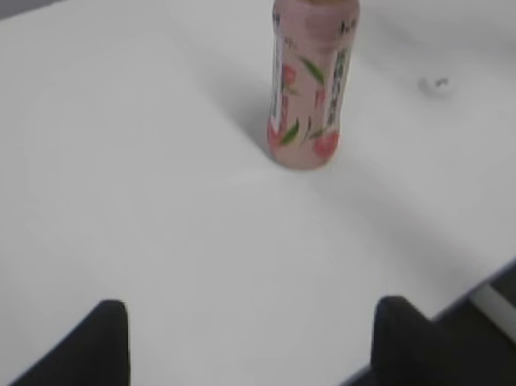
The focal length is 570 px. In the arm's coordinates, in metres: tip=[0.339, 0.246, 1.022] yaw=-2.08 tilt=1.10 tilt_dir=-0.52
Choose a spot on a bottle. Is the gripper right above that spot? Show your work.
Bottle: pixel (317, 7)
Where the gripper would land: below the picture
Gap right in the picture ~ 0.052 m
Gap up in the picture ~ 0.293 m
Picture right, in the arm's axes = (cos(yaw), sin(yaw)) = (cos(-2.08), sin(-2.08)) = (-0.487, -0.873)
Picture up, in the arm's axes = (-sin(yaw), cos(yaw)) = (0.873, -0.487)
Move = gap right * picture right + gap up * picture up = 0.052 * (-0.487, -0.873) + 0.293 * (0.873, -0.487) = (0.230, -0.188) m
New position = tip + move = (0.339, 0.246) + (0.230, -0.188) = (0.569, 0.058) m
Length of the move = sqrt(0.230**2 + (-0.188)**2) = 0.297 m
Lined up (within 0.02 m)? 0.297 >= 0.02, so no
